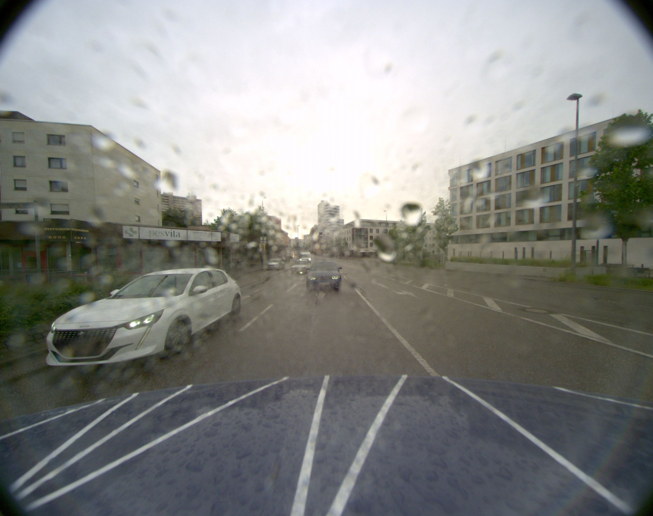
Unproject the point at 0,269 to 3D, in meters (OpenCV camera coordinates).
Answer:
(-20.35, 0.58, 14.24)

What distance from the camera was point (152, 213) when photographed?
40.0 meters

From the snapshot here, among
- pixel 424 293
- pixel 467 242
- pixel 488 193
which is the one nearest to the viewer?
pixel 424 293

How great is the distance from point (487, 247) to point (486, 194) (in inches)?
408

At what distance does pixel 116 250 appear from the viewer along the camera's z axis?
608 inches

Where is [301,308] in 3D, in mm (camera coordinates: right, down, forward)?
(-888, 1631, 7792)

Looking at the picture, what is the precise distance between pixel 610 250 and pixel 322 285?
46744mm

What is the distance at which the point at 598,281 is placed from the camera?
432 inches

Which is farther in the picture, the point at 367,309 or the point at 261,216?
the point at 261,216

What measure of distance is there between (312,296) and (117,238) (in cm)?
1382

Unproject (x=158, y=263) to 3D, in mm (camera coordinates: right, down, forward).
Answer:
(-12835, 203, 17403)

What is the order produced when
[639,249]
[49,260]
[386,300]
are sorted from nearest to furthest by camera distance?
[386,300], [49,260], [639,249]

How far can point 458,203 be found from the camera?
163ft

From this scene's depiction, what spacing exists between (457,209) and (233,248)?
46.3 metres

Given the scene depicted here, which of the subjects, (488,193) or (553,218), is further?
(488,193)

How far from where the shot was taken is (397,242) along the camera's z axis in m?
34.4

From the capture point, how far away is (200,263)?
817 inches

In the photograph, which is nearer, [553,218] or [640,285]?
[640,285]

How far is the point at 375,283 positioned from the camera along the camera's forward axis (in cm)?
1424

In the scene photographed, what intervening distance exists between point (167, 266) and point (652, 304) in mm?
25148

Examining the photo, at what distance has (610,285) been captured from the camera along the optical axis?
10317mm

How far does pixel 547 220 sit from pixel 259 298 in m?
49.0

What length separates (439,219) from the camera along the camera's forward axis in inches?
918
